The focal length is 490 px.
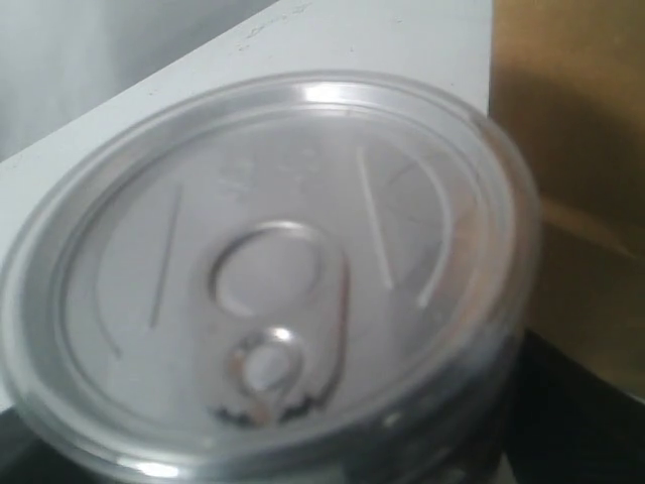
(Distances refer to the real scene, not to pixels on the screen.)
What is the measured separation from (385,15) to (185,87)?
0.17 m

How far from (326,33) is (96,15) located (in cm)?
19.7

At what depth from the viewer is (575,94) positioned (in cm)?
10.2

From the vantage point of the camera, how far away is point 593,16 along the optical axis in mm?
89

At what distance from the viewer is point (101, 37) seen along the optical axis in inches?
17.07

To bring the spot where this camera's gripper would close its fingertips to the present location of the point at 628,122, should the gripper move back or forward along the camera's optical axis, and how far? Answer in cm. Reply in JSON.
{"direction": "back", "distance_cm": 2.0}

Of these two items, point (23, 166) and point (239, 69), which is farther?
point (239, 69)

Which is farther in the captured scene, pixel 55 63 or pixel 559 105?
pixel 55 63

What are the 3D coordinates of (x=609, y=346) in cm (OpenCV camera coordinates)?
(8.5, 3.8, 14.9)

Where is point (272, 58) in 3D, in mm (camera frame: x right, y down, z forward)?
(-39, -127, 395)

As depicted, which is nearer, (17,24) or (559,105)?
(559,105)

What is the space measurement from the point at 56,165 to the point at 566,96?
336mm

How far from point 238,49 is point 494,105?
0.35 metres

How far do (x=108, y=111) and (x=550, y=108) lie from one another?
0.36m

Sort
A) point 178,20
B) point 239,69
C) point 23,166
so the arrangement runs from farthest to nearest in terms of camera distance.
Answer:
point 178,20 → point 239,69 → point 23,166

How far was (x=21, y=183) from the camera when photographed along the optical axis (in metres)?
0.34

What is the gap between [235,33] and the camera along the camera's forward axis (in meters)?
0.45

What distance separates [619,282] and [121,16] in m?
0.44

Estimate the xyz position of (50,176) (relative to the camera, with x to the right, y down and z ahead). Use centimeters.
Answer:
(-18.2, -2.8, 33.5)

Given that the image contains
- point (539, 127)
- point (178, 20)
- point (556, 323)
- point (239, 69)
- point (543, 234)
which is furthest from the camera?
point (178, 20)

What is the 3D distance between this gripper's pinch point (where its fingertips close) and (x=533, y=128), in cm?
7.1

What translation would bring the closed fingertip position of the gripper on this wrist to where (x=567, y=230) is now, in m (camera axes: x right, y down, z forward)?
(0.062, -0.029, 0.010)

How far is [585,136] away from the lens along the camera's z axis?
0.11 meters

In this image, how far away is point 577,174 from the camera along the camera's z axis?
11.6 centimetres

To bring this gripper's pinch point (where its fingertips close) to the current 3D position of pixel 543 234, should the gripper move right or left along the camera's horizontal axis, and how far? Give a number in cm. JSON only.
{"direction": "right", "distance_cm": 5.8}

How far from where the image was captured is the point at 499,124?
12.0 centimetres

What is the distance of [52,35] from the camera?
1.341 ft
